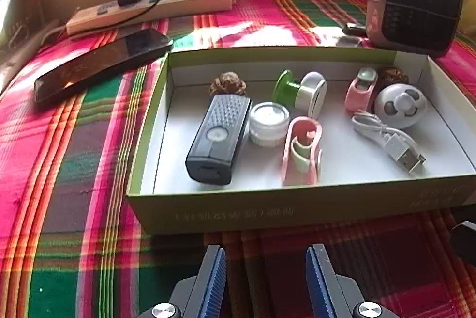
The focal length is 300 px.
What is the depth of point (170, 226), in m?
0.150
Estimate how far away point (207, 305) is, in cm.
8.3
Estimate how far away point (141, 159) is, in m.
0.152
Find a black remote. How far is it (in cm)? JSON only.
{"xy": [215, 148], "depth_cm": 16.7}
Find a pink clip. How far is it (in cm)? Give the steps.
Location: (303, 148)
Edges: (284, 148), (321, 151)
Apparent size = sqrt((321 - 284)**2 + (151 - 148)**2) = 37 px
Real size ~ 2.2 cm
Distance = focal length * real size / apparent size = 300 * 2.2 / 37 = 17.8 cm
